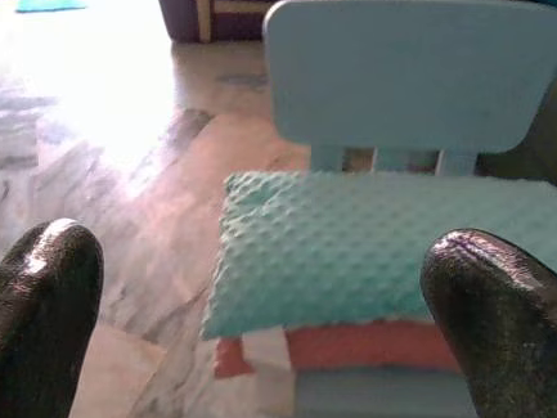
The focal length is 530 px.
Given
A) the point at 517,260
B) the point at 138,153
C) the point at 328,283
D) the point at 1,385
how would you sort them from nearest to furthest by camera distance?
the point at 1,385 < the point at 517,260 < the point at 328,283 < the point at 138,153

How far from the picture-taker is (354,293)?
1.809 feet

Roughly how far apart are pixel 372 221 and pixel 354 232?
0.027m

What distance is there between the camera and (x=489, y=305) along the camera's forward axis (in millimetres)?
85

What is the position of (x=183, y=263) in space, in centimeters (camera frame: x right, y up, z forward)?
(-22.0, -12.3, 117.1)

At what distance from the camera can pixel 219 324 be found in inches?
22.14

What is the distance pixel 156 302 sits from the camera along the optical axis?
3.529ft

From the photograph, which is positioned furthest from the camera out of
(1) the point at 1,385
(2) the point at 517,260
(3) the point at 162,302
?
(3) the point at 162,302

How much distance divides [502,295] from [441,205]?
56.6 cm

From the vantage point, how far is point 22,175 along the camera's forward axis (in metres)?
1.392

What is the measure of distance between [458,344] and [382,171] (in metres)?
0.661

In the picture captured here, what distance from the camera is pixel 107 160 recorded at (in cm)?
147.4

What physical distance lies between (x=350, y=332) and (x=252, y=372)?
0.414 feet

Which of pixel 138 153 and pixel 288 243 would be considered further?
pixel 138 153

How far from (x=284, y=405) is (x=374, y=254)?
211 mm

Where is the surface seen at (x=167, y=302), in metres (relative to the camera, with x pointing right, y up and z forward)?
(-0.235, -0.199, 1.078)

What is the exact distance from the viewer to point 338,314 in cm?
55.5

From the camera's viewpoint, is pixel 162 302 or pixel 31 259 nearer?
pixel 31 259

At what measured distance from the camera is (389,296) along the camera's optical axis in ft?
1.807

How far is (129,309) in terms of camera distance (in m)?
1.058

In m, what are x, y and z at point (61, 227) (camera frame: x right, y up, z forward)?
(-0.040, -0.003, 0.091)

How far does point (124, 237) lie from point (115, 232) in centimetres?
3.0

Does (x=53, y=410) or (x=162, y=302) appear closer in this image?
(x=53, y=410)
